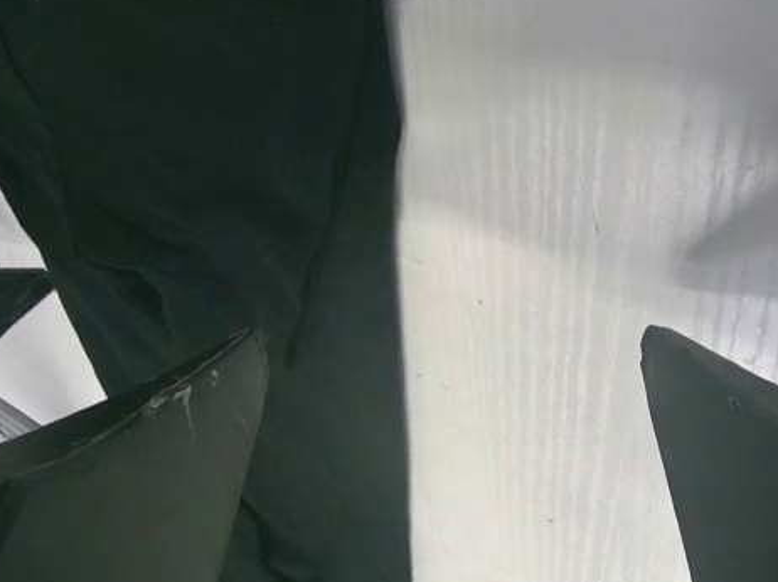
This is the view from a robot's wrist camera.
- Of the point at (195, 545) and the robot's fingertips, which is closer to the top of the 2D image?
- the robot's fingertips
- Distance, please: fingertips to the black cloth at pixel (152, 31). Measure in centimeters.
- 15.6cm
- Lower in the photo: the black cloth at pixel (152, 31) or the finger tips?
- the finger tips
